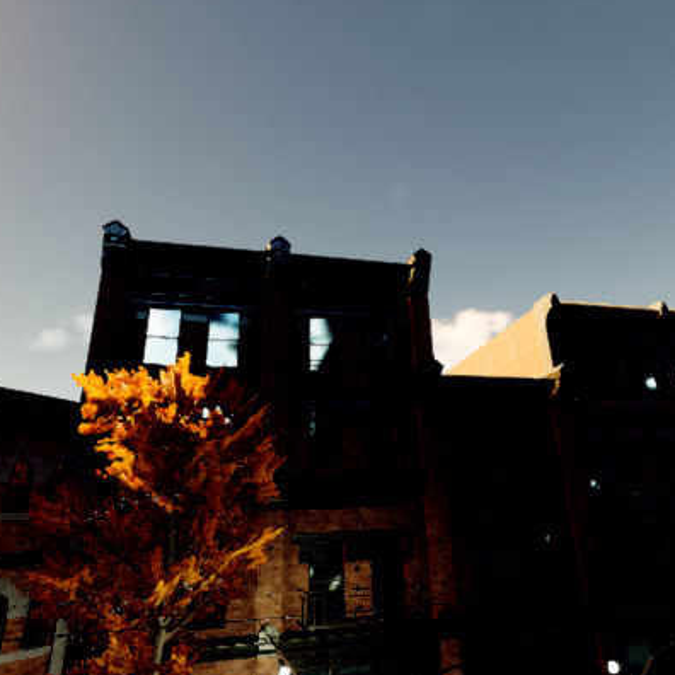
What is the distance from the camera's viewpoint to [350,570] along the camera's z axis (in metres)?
15.9

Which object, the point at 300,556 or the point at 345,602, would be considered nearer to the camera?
the point at 345,602

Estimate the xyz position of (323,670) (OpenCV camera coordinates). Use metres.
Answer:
(-0.32, 8.73, 14.91)

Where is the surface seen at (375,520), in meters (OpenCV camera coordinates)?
(1.20, 5.43, 16.50)

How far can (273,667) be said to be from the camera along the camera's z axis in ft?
47.5

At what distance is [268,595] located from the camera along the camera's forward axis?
15022 mm

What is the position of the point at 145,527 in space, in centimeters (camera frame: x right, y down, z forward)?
(-460, 460, 1384)

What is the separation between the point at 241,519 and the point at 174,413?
2.88 meters

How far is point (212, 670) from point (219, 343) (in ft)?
28.6

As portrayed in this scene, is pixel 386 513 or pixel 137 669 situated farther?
pixel 386 513

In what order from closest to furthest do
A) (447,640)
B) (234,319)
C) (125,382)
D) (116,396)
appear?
(116,396)
(125,382)
(447,640)
(234,319)

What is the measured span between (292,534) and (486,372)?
13172 mm

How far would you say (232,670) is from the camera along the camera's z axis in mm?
14451

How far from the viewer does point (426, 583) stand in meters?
14.9

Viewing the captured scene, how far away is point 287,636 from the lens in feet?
48.2

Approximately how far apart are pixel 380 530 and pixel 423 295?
26.0 feet

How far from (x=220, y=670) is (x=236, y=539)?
3981 mm

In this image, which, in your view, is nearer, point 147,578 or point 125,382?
point 147,578

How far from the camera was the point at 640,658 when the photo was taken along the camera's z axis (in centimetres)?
1708

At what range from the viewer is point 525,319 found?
2208 centimetres

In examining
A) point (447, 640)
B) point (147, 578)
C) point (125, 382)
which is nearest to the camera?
point (147, 578)

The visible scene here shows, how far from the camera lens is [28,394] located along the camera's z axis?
531 inches

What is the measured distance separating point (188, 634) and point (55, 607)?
283 cm
